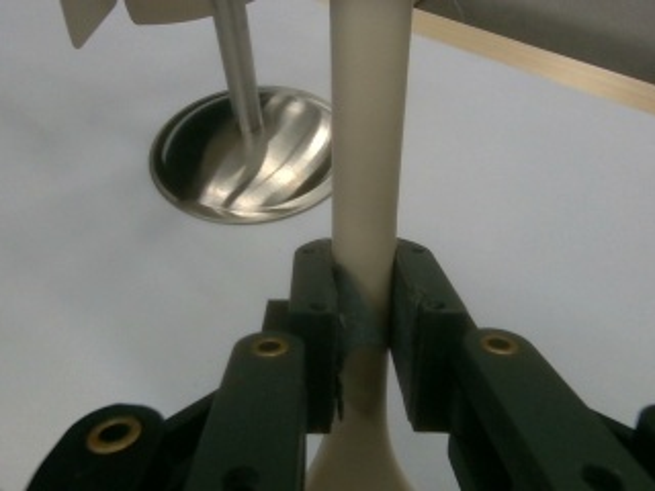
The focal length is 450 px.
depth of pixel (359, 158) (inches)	3.4
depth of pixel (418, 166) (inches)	12.5
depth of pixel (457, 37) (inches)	18.3
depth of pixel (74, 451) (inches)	2.1
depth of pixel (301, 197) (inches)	11.6
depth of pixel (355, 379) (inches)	3.9
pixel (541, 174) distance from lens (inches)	12.4
